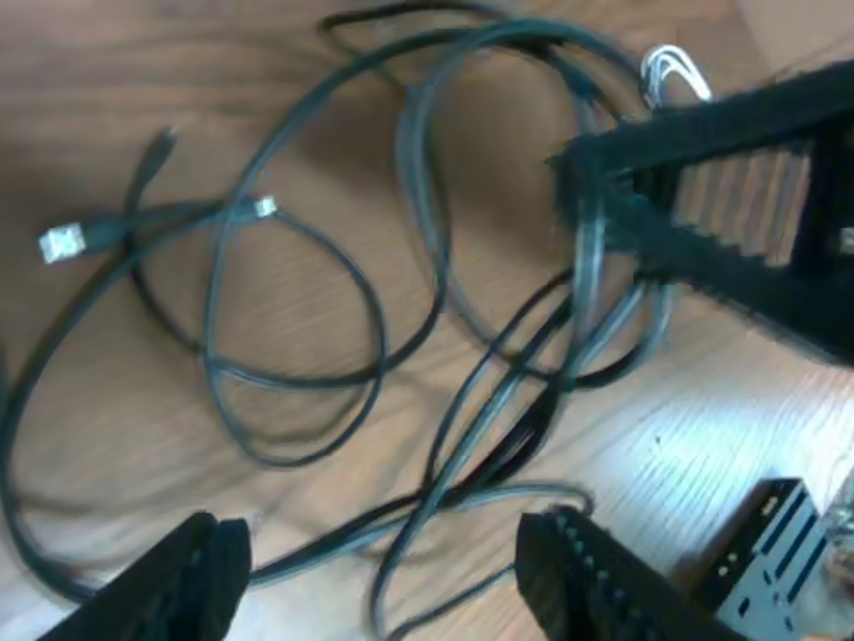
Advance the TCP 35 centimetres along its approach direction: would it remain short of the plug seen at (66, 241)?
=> nope
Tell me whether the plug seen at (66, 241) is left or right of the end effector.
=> left
